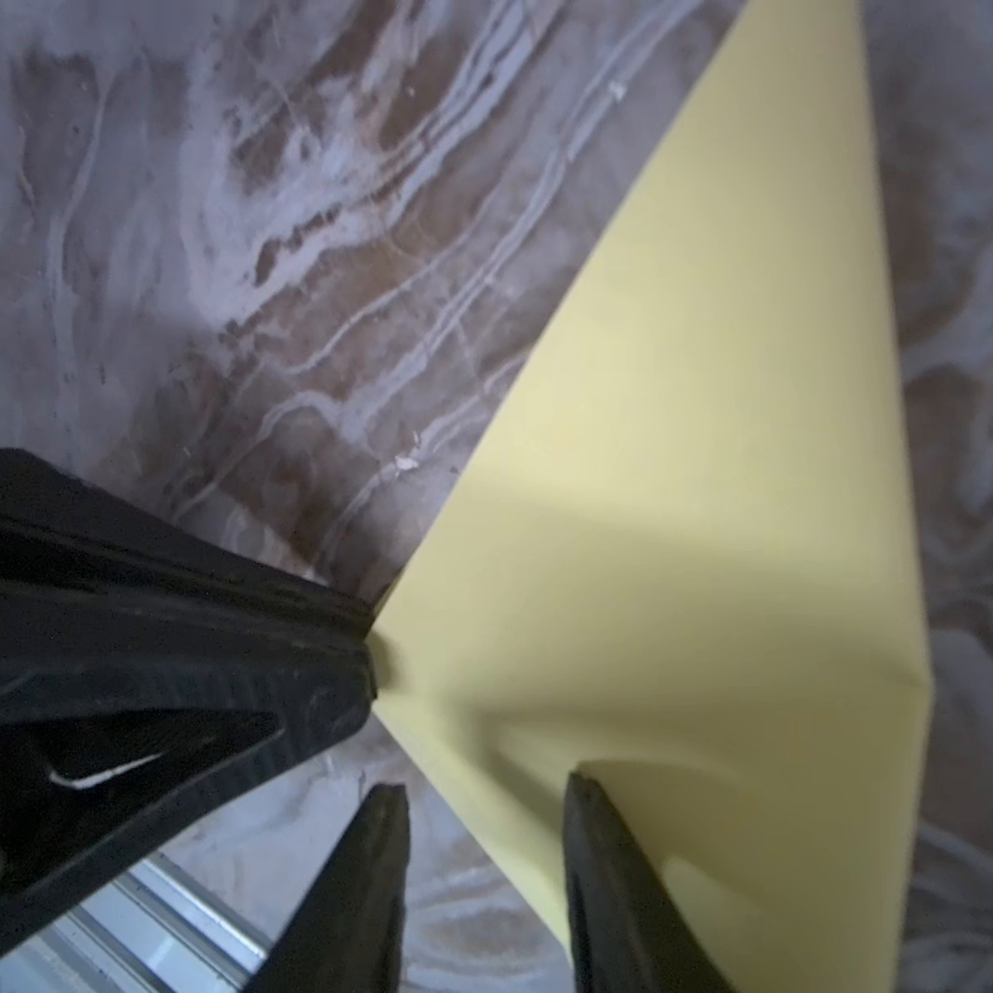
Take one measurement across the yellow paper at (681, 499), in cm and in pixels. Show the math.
True size ≈ 7.0 cm
Edges: (445, 507), (908, 492)
Apparent size = √((908 - 445)² + (507 - 492)²) = 463 px
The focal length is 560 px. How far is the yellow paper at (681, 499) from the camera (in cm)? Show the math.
Depth = focal length × true size / apparent size = 560 × 7.0 / 463 = 8.5 cm
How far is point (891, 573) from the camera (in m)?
0.076
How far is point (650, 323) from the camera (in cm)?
8.4
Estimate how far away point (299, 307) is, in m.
0.112
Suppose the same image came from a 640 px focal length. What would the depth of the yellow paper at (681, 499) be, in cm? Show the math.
Depth = focal length × true size / apparent size = 640 × 7.0 / 463 = 9.7 cm
